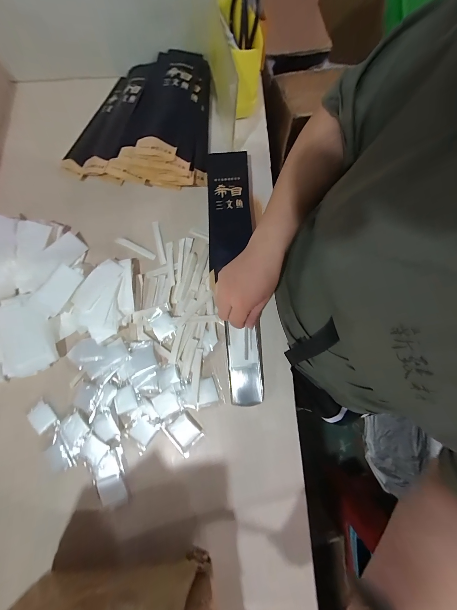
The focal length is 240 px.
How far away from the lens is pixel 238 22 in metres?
0.425

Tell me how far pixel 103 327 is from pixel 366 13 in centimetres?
171.3

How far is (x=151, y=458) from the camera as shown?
1.264 ft

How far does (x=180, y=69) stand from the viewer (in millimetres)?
470

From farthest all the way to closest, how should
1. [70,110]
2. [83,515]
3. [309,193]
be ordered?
[70,110]
[83,515]
[309,193]

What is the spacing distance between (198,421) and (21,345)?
0.316m

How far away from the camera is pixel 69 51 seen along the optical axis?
545 millimetres

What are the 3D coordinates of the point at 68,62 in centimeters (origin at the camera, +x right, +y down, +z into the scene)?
(-38.1, -57.9, 56.3)

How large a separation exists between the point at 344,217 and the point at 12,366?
1.717 feet

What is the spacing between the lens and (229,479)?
1.230 feet

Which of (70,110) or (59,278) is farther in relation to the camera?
(70,110)

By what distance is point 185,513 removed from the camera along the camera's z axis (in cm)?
36.3

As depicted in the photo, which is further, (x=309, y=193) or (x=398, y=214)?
(x=309, y=193)

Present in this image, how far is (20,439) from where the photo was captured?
42.0cm

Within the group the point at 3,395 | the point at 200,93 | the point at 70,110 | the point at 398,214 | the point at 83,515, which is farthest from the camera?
the point at 70,110

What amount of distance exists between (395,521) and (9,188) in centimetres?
83.6

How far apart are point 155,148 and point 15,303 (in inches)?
14.10

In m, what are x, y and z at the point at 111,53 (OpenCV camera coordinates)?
(-0.273, -0.585, 0.549)

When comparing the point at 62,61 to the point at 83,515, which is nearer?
the point at 83,515

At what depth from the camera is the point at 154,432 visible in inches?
15.33

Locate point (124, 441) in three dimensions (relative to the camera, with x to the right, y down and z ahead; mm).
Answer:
(-173, 226, 391)

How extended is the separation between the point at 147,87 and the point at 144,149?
6.55 inches

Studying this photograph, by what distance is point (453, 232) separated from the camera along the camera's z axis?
17.7cm
